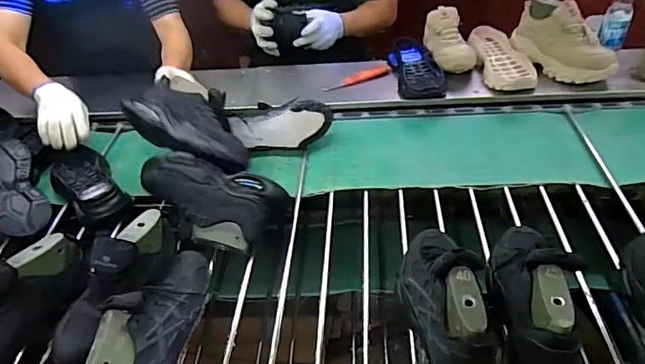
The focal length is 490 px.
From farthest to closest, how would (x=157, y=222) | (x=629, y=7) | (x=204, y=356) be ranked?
1. (x=629, y=7)
2. (x=204, y=356)
3. (x=157, y=222)

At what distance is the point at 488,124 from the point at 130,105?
0.84m

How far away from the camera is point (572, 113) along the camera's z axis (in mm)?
1250

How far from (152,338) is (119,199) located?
0.46 metres

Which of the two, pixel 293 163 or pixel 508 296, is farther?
pixel 293 163

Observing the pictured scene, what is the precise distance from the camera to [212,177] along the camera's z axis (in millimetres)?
957

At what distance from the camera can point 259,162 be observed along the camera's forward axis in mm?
1166

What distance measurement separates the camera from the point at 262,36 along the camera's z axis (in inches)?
61.18

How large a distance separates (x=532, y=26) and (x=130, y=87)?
123.9 centimetres

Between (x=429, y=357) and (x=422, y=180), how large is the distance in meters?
0.47

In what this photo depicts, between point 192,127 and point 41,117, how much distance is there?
451mm

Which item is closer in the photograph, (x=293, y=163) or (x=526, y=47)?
(x=293, y=163)

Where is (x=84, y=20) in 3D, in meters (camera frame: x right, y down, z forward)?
(-0.722, -0.481, 1.567)

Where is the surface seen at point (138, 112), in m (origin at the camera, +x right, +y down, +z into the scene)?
(-0.381, -0.140, 1.047)

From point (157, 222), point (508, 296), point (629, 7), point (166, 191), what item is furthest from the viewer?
point (629, 7)

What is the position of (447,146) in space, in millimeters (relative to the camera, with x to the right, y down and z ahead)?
(294, -78, 1154)

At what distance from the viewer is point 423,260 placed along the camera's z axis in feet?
2.45

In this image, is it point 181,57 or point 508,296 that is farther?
point 181,57

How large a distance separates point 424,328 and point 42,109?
1.06m

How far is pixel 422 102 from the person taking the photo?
134.2 cm

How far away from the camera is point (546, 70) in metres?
1.36

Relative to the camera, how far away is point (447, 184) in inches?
41.00

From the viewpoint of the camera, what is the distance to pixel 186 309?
741mm
